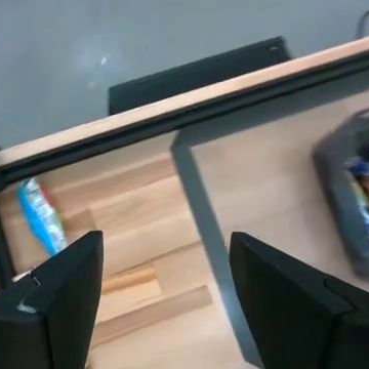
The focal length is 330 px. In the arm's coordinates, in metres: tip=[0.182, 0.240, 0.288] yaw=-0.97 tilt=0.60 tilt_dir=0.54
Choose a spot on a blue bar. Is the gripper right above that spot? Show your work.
Blue bar: pixel (43, 216)
Where the gripper would land: (137, 264)
Error right in the image ≈ -0.104 m
Error up in the image ≈ 0.051 m
Image right, in the arm's axes = (cos(yaw), sin(yaw)) = (cos(-0.97), sin(-0.97)) = (0.565, -0.825)
Image up, in the arm's axes = (-sin(yaw), cos(yaw)) = (0.825, 0.565)
Move = error right · image right + error up · image up = -0.104 · (0.565, -0.825) + 0.051 · (0.825, 0.565) = (-0.017, 0.115) m
Target = tip + move = (0.182, 0.240) + (-0.017, 0.115) = (0.165, 0.355) m
Distance to move = √((-0.017)² + 0.115²) = 0.116 m
Lined up (within 0.02 m)? 0.116 ≥ 0.02, so no
